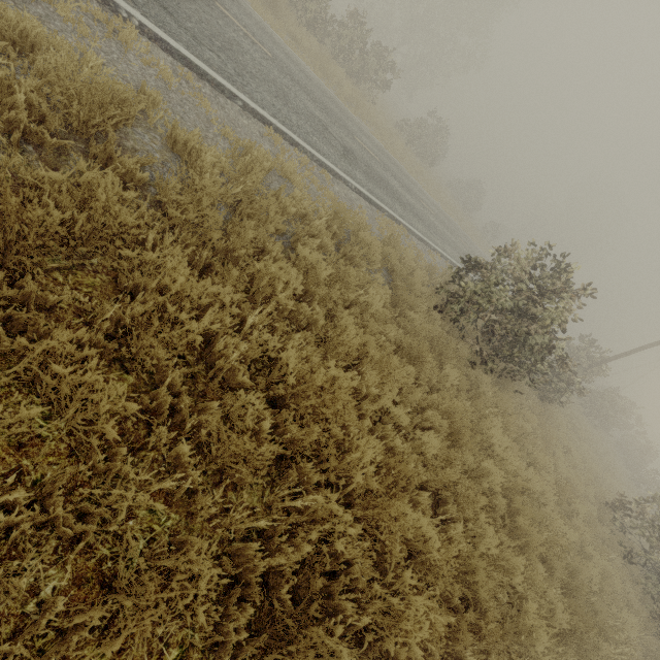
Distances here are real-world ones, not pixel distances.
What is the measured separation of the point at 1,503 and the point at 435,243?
15100 millimetres

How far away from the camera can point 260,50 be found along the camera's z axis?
884 cm

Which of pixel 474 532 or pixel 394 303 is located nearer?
pixel 474 532

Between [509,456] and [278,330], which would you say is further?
[509,456]

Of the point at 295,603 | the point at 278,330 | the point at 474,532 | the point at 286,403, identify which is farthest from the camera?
the point at 474,532

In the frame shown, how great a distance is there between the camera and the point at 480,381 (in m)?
8.88

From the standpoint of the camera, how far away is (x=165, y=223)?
359cm

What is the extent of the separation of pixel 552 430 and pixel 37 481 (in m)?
14.5

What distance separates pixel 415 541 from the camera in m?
4.31

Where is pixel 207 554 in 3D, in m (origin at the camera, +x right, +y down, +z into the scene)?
(-0.85, 1.57, 2.30)

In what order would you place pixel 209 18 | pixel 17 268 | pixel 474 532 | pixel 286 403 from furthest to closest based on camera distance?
pixel 209 18, pixel 474 532, pixel 286 403, pixel 17 268

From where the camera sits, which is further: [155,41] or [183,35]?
[183,35]

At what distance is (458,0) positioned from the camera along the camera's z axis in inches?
1337

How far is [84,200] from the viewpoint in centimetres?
291

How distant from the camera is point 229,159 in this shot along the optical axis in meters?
5.39

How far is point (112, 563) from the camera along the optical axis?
214 centimetres

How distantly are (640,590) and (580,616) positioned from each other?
6660 mm

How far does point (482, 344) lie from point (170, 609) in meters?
10.5

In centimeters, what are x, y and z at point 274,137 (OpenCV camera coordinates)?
(-118, -410, 703)

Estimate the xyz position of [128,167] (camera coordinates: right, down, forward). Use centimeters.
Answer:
(-207, -167, 339)

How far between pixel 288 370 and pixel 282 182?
169 inches

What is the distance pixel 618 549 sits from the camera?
33.9ft
